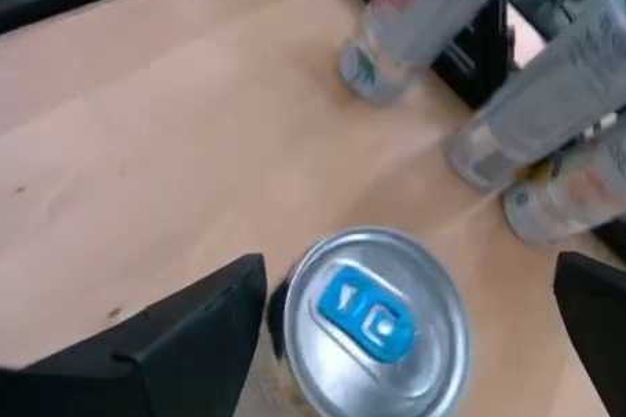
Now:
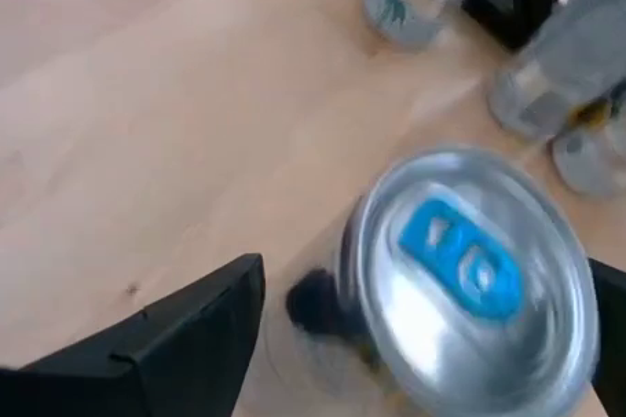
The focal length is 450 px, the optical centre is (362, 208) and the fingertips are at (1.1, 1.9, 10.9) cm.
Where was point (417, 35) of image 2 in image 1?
[386, 93]
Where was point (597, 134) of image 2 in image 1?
[540, 190]
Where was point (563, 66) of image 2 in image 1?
[510, 131]
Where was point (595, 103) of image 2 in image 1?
[540, 162]
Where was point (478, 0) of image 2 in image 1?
[445, 61]
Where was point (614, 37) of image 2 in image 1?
[550, 111]
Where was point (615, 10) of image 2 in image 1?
[551, 89]
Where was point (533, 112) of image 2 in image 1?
[484, 168]
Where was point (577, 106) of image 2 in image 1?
[524, 164]
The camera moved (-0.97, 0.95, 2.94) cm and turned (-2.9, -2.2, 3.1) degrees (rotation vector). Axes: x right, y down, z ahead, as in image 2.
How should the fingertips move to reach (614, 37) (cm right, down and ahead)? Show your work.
Same point in image 1: (550, 111)
Lens distortion: small
Corrected for the turn = (550, 111) rotated by (2.9, 2.2, -3.1) degrees = (567, 74)
Parallax in x = 567 - 614 = -47 px
Pixels from centre = 567 - 362 = 205 px
Depth = (focal length × move right - pixels from centre × move ahead) / parallax = (450 × (-0.97) - 205 × 2.94) / (-47) = (-436.5 - 602.7) / (-47) = -1039.2 / (-47) = 22.1 cm
Right of the camera ≈ 12.5 cm
Down from the camera ≈ -8.5 cm
Offset = (right, down, depth) - fingertips = (12.5, -8.5, 22.1) - (1.1, 1.9, 10.9) = (11.4, -10.4, 11.2) cm
Between the fingers? no
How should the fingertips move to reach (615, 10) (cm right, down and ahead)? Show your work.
Same point in image 1: (551, 89)
Lens distortion: small
Corrected for the turn = (551, 89) rotated by (2.9, 2.2, -3.1) degrees = (567, 51)
Parallax in x = 567 - 615 = -48 px
Pixels from centre = 567 - 362 = 205 px
Depth = (focal length × move right - pixels from centre × move ahead) / parallax = (450 × (-0.97) - 205 × 2.94) / (-48) = (-436.5 - 602.7) / (-48) = -1039.2 / (-48) = 21.7 cm
Right of the camera ≈ 12.4 cm
Down from the camera ≈ -9.7 cm
Offset = (right, down, depth) - fingertips = (12.4, -9.7, 21.7) - (1.1, 1.9, 10.9) = (11.3, -11.6, 10.8) cm
Between the fingers? no
